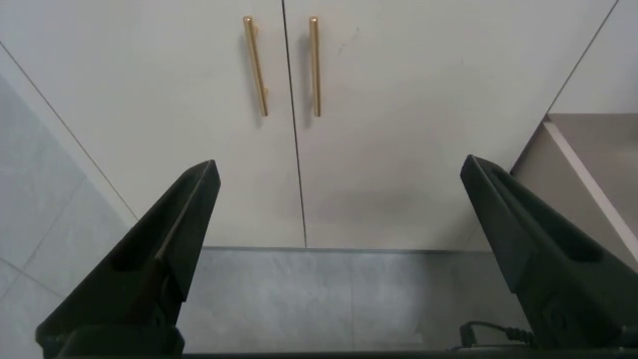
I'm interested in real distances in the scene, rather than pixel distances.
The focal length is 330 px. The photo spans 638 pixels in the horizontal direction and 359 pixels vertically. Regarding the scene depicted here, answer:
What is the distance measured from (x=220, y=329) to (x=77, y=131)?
539 millimetres

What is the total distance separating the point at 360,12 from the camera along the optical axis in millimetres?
399

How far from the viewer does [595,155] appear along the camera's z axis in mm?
590

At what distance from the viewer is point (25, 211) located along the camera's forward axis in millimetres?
511

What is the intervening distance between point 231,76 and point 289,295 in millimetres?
595

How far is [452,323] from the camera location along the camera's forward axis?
0.81 m

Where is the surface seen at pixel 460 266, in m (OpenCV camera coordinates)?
(0.391, 0.242, 0.906)

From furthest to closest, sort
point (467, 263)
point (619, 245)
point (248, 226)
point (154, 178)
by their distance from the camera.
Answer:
point (467, 263) > point (248, 226) > point (154, 178) > point (619, 245)

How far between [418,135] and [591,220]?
0.27m

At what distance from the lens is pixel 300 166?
24.04 inches

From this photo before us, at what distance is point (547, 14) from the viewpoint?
1.321ft

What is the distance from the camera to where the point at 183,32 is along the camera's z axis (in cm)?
41.8

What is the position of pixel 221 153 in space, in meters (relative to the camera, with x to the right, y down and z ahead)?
(-0.176, -0.046, 0.586)

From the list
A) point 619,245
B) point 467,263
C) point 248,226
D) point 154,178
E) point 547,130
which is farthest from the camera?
point 467,263

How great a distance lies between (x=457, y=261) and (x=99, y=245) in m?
0.89

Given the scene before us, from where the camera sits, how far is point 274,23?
0.41 m

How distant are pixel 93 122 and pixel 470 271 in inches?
36.87

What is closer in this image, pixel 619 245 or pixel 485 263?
pixel 619 245

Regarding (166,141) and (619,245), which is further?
(166,141)

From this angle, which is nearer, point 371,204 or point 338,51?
point 338,51

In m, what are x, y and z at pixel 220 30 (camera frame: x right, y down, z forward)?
(-0.126, -0.189, 0.416)

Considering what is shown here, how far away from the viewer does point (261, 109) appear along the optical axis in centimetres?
48.3

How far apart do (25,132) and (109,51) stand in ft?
0.71
